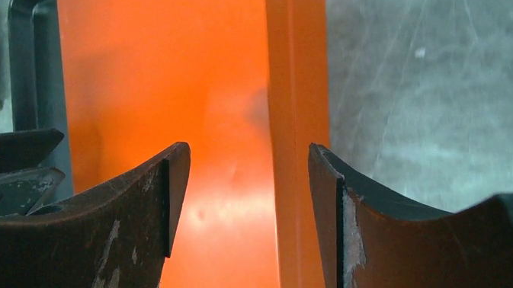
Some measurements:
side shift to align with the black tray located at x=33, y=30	30.4 centimetres to the left.
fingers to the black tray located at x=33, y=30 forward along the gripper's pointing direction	28.5 centimetres.
